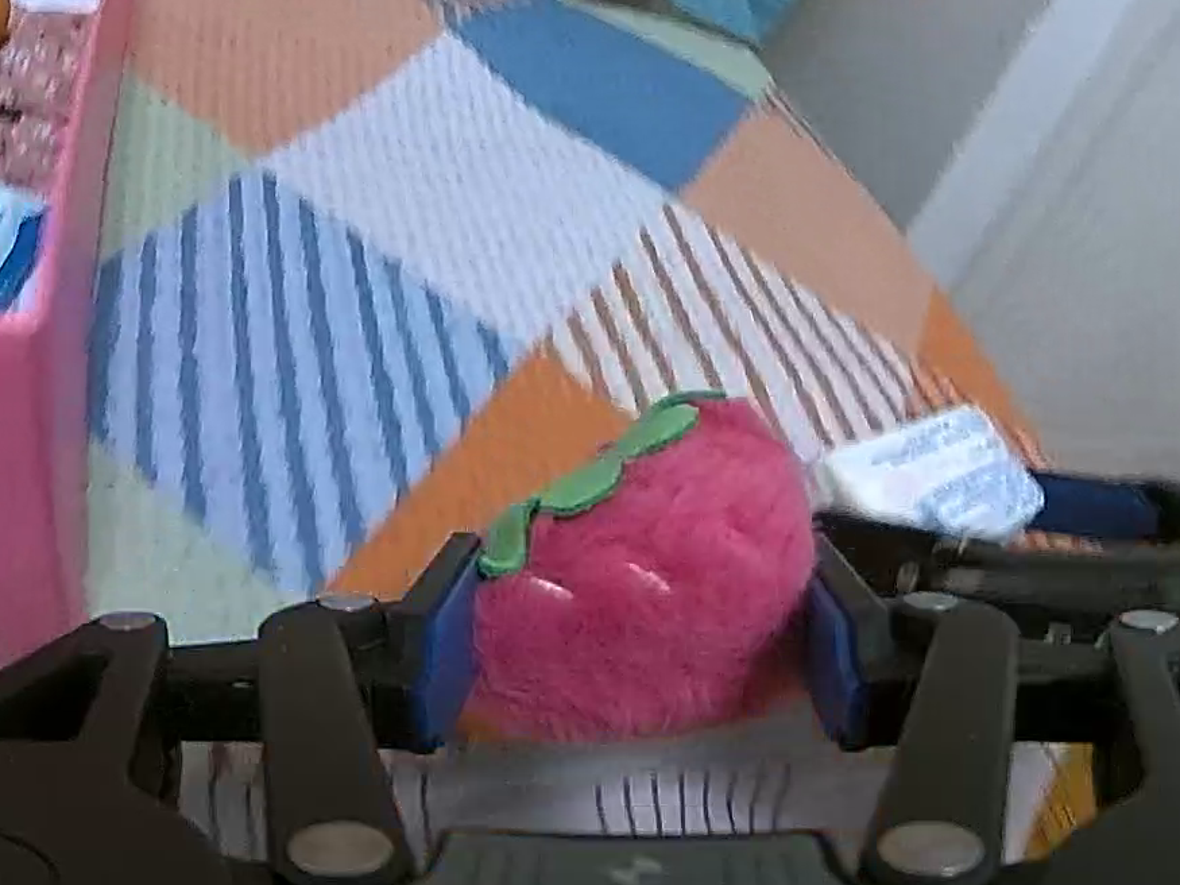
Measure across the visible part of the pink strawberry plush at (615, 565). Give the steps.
Actual size ~ 4.3 cm
Endpoints: (483, 557), (807, 577)
Apparent size = sqrt((807 - 483)**2 + (577 - 557)**2) = 325 px
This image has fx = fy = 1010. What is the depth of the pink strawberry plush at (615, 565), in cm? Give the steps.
Depth = focal length * actual size / apparent size = 1010 * 4.3 / 325 = 13.4 cm
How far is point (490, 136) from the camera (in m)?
0.397
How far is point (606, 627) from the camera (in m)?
0.124
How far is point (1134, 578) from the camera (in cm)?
16.9
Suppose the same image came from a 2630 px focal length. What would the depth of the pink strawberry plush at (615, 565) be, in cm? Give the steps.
Depth = focal length * actual size / apparent size = 2630 * 4.3 / 325 = 34.8 cm
